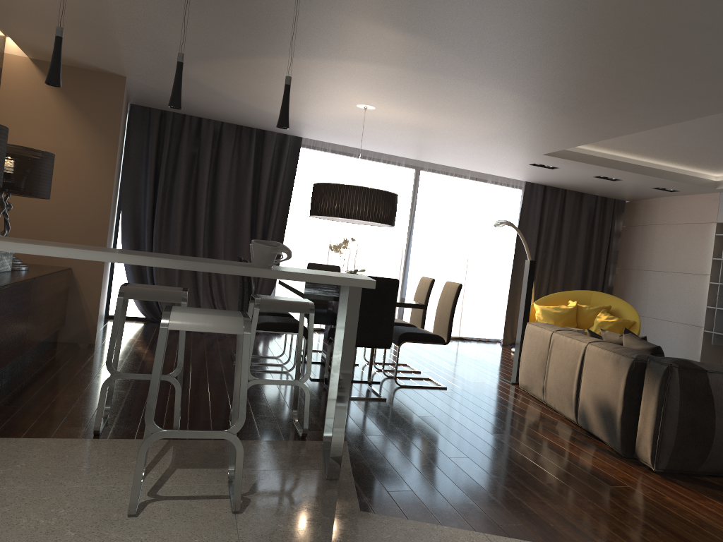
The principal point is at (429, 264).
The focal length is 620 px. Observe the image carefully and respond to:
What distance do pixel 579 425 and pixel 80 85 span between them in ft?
17.2

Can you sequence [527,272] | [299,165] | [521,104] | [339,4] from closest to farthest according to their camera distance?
[339,4], [521,104], [527,272], [299,165]

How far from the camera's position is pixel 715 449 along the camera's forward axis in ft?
12.4

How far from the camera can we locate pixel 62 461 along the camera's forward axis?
2.87 m

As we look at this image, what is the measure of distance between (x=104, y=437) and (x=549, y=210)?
25.0 feet

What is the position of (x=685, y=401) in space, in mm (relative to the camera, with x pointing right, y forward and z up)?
(1543, 3753, -825)

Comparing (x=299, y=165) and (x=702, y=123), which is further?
(x=299, y=165)

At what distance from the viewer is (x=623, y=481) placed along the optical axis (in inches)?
141

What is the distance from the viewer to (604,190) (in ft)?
30.3

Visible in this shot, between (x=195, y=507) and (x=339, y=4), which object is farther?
(x=339, y=4)

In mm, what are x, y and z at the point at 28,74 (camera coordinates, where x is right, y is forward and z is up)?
(-3546, 5491, 1684)

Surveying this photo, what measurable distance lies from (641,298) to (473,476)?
22.3 feet

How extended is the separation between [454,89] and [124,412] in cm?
326

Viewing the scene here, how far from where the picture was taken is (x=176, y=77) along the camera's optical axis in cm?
268

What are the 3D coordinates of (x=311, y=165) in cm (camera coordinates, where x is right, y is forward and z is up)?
(-160, 839, 134)

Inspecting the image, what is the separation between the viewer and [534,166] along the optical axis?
311 inches

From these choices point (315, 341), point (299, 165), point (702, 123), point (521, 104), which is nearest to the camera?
point (521, 104)

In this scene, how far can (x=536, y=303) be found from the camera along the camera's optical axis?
8445mm

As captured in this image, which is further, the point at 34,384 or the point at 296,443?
the point at 34,384

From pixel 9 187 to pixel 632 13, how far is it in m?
4.42

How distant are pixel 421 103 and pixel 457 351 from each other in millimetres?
3807

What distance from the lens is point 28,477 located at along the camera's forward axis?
266 centimetres

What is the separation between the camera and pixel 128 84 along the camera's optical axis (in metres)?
6.05
